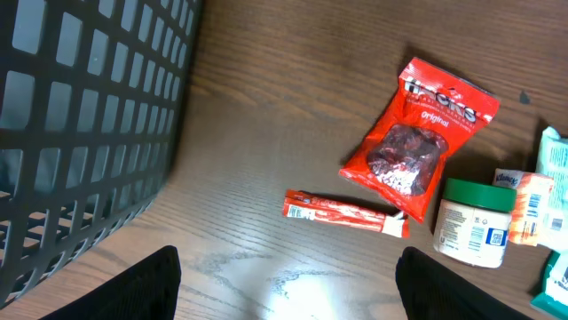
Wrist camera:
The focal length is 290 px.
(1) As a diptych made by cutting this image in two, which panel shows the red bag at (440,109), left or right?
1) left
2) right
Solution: 2)
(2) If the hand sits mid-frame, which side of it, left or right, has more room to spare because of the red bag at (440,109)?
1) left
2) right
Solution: 1)
